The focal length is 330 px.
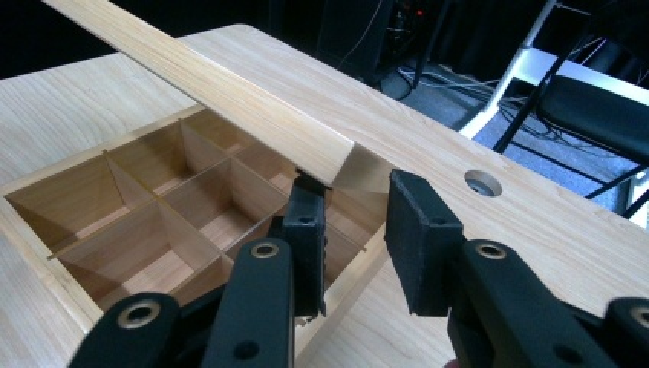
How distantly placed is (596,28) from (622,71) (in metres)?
1.06

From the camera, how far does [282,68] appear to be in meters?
0.56

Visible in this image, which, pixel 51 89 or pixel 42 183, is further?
pixel 51 89

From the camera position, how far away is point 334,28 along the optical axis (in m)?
1.55

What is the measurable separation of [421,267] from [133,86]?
0.50 metres

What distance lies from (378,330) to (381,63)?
5.667ft

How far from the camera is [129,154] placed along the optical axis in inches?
11.10

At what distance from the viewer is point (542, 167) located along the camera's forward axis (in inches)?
59.93

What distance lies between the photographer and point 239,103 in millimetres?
91

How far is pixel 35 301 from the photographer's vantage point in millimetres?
247

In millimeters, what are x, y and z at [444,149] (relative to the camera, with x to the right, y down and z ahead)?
(172, -50, 470)

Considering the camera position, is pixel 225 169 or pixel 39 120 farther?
pixel 39 120

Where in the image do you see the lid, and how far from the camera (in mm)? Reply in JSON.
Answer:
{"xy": [230, 92], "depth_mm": 92}

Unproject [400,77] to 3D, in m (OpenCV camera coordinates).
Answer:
(0.468, -0.652, 2.015)

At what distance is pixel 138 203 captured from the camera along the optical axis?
27.4 centimetres

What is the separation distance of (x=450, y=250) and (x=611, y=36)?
4.201 ft

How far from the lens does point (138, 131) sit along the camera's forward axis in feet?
0.94

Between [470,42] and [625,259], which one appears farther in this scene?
[470,42]
